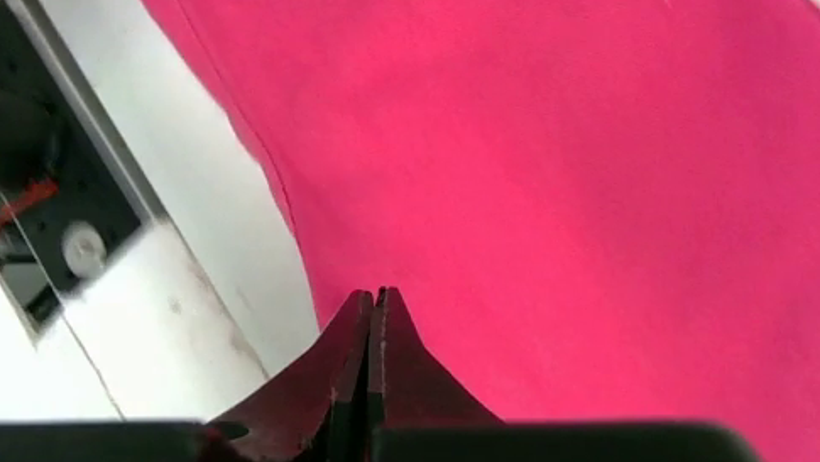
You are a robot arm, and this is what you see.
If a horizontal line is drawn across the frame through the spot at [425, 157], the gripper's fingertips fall below it.
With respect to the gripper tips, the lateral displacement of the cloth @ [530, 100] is 6.6 cm to the right.
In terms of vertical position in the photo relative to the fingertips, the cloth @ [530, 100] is further up.
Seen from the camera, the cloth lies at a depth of 30.9 cm.
